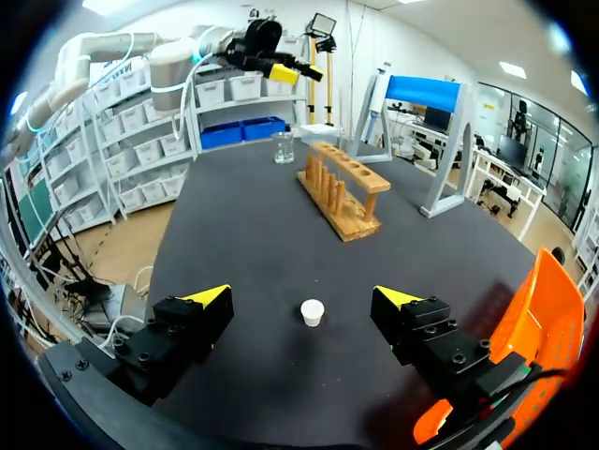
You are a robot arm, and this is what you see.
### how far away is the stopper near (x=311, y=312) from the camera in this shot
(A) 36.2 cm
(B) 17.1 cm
(B)

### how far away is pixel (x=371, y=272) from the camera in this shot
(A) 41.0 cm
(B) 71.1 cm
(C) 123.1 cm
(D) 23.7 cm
(D)

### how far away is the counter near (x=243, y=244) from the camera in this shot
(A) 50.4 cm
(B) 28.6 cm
(B)

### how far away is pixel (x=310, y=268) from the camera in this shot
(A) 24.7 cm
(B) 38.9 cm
(A)

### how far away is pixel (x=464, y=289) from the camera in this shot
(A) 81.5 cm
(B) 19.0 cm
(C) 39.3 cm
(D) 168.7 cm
(B)

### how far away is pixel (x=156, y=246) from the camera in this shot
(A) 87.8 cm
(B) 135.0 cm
(B)

